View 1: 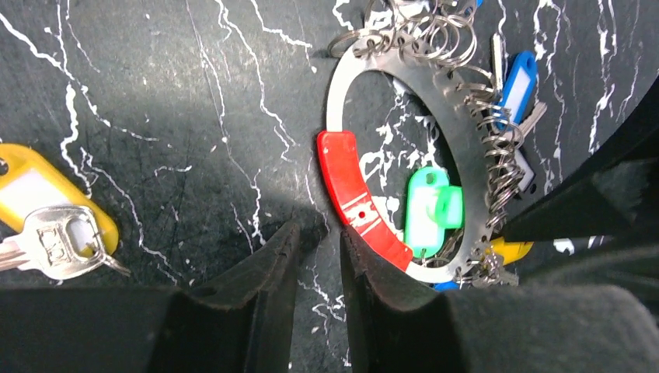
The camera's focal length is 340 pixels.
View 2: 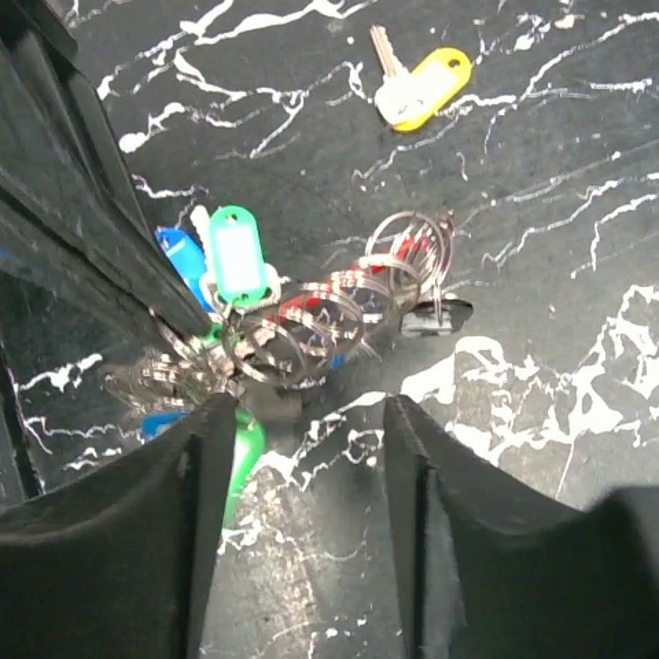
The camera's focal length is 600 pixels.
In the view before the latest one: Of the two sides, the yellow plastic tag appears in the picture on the left.
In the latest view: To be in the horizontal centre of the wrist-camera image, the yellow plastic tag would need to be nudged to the left.
